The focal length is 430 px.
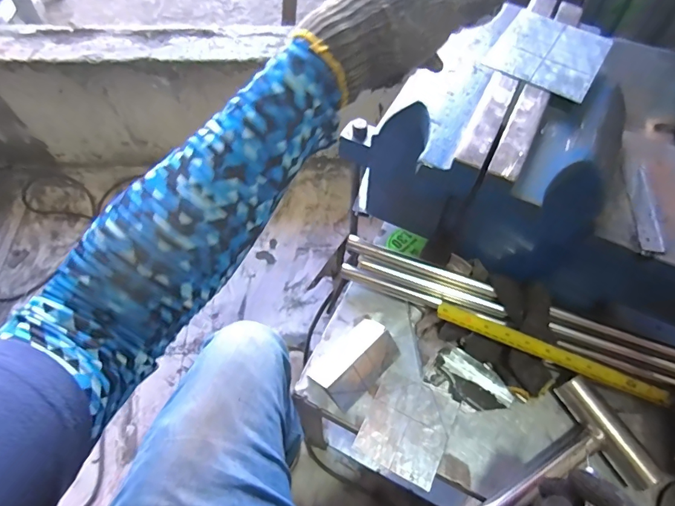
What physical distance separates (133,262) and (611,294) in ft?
1.62

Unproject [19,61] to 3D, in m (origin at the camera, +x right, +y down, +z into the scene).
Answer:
(-0.740, -0.445, 1.004)

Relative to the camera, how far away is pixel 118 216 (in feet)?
0.84

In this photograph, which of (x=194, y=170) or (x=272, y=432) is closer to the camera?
(x=194, y=170)

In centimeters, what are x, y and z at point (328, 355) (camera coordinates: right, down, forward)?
(-1.1, 12.3, 51.1)

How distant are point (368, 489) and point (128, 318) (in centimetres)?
82.7

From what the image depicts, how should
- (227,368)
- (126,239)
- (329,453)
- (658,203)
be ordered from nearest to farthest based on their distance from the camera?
1. (126,239)
2. (658,203)
3. (227,368)
4. (329,453)

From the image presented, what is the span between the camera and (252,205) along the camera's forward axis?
276 millimetres

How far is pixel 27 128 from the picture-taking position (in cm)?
119.3

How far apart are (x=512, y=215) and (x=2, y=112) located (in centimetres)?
130.8

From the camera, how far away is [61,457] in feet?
0.70

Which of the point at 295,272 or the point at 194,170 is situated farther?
the point at 295,272

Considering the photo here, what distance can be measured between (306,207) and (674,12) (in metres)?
1.03

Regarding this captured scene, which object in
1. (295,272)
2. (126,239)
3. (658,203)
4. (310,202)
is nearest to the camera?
(126,239)

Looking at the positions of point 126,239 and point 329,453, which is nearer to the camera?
point 126,239

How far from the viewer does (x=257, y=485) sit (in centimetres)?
46.9

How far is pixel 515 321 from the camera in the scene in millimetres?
507

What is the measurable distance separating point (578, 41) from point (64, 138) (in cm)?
130.3

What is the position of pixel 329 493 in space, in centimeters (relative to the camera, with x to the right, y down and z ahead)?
(-1.7, 50.5, 90.1)

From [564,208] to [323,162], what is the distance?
38.01 inches

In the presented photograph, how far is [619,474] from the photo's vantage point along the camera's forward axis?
44.7cm

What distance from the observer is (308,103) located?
0.26 m

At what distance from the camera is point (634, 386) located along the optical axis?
49.0cm
